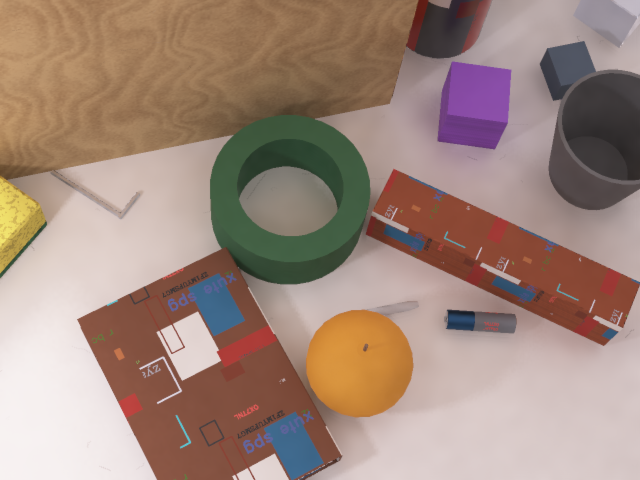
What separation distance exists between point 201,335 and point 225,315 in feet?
0.07

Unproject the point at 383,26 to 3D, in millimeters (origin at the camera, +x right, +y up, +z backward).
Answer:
(44, 146, -797)

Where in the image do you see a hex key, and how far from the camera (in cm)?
(96, 199), 86.1 cm

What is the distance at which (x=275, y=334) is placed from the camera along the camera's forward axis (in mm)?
837

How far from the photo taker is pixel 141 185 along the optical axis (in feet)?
2.86

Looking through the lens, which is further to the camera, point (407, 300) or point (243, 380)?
point (407, 300)

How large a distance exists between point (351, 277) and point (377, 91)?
0.14 m

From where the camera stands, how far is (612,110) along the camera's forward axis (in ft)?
2.89

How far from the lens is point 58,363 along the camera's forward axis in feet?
2.68

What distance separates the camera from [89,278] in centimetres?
84.2

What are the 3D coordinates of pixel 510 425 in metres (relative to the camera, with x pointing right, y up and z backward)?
(0.135, -0.132, -0.825)

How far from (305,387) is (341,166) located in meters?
0.16

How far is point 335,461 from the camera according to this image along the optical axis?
80.6 cm

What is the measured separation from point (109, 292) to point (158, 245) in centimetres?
5.0

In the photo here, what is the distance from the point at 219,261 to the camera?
0.83m

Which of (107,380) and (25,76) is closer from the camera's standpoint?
(25,76)

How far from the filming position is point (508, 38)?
94.1 centimetres

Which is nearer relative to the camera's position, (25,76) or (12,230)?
(25,76)
